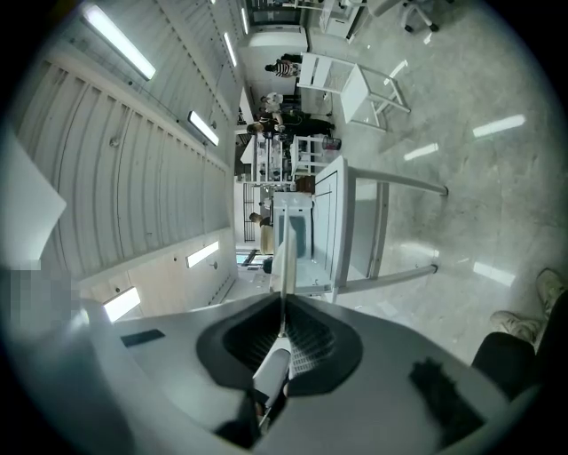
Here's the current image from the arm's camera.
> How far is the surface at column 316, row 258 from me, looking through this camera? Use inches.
~29.4 in
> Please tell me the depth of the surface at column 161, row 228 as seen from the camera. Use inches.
~63.6 in
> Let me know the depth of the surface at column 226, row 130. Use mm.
~3591 mm
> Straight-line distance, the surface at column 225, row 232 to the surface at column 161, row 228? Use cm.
~235.1 cm
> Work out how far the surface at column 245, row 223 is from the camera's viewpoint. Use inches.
~176.1 in
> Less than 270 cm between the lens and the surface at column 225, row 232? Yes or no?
no
